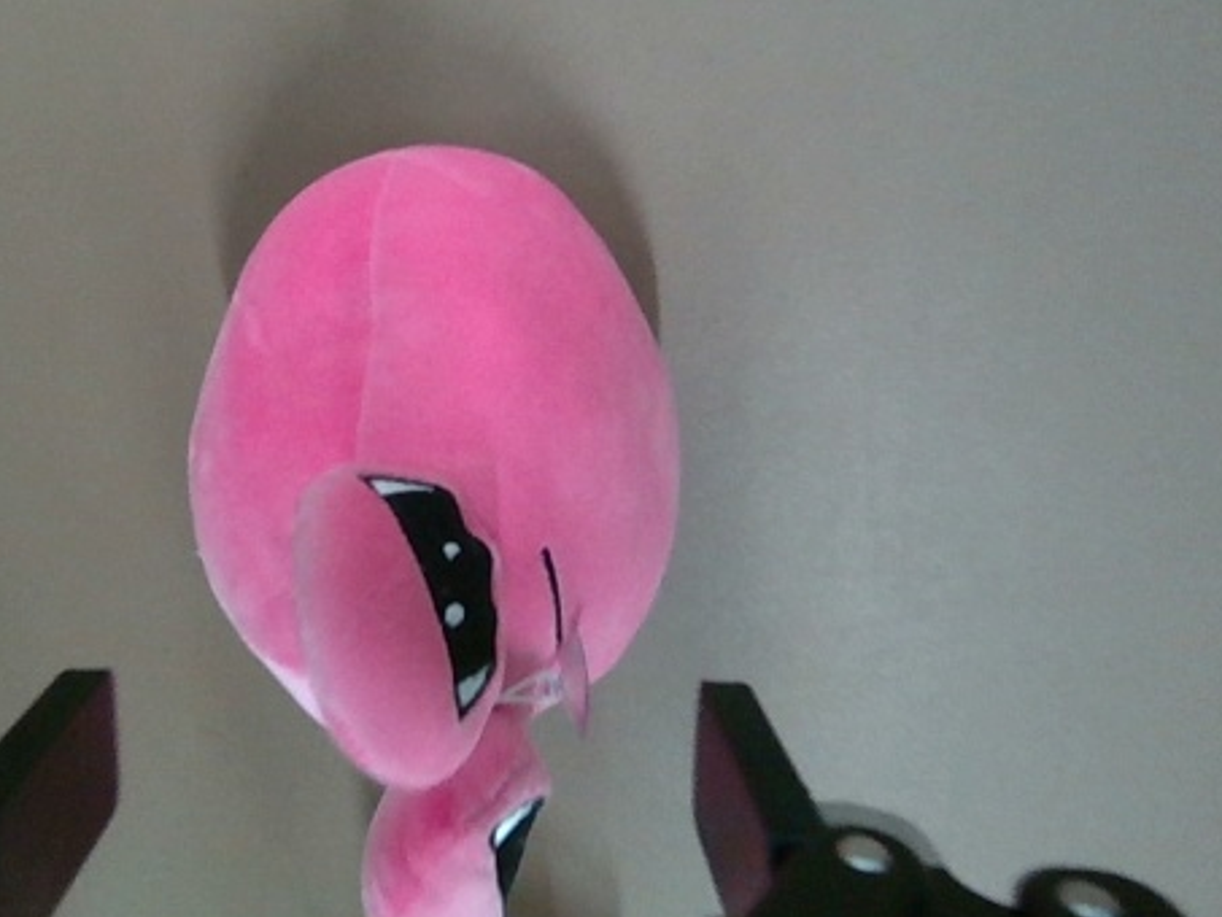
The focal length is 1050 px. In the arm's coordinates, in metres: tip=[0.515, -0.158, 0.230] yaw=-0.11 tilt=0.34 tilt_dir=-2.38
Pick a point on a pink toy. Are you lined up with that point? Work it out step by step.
Pink toy: at (438, 443)
Going straight down, the gripper lands at: (450, 641)
Gap right in the image ≈ -0.011 m
Gap up in the image ≈ 0.022 m
Image right, in the arm's axes = (cos(yaw), sin(yaw)) = (cos(-0.11), sin(-0.11)) = (0.994, -0.110)
Image up, in the arm's axes = (-sin(yaw), cos(yaw)) = (0.110, 0.994)
Move = gap right × image right + gap up × image up = -0.011 × (0.994, -0.110) + 0.022 × (0.110, 0.994) = (-0.009, 0.023) m
Goal = tip + move = (0.515, -0.158) + (-0.009, 0.023) = (0.506, -0.135) m
Distance to move = √((-0.009)² + 0.023²) = 0.025 m
Lined up (within 0.02 m)? 0.025 ≥ 0.02, so no
